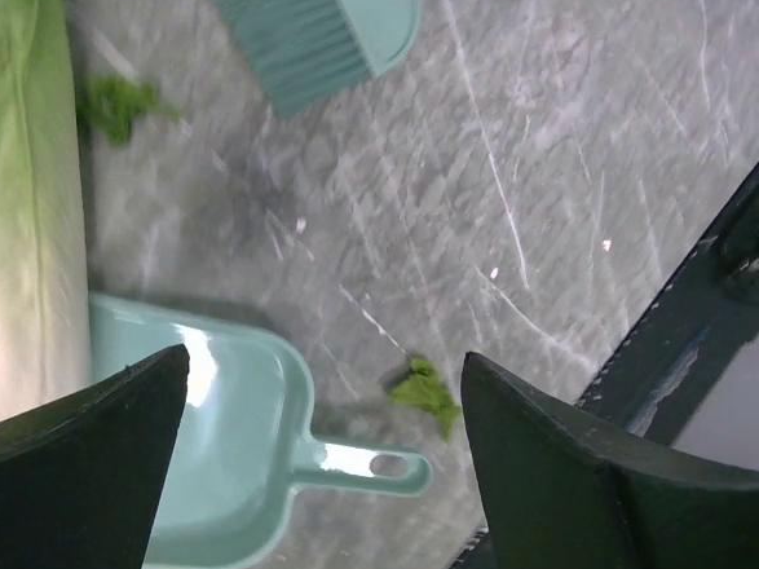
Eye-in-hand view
Name the side of the long pale cabbage where the handle isn't, left or right.
A. left
B. right
=> A. left
Would pulling the long pale cabbage toward the teal dustpan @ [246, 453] mean dragging it to the left in the image?
A. yes
B. no
=> B. no
Suppose the teal dustpan were placed in the long pale cabbage's spot. Would it appear smaller in the camera image than it does now?
A. yes
B. no
=> B. no
Relative to the teal dustpan, is steering to the right a move away from or toward it?
A. away from
B. toward
=> A. away from
If a portrait-mode effect kept the foreground crisp and blurred the background, which of the teal dustpan or the long pale cabbage would end up sharper?
A. the long pale cabbage
B. the teal dustpan
=> A. the long pale cabbage
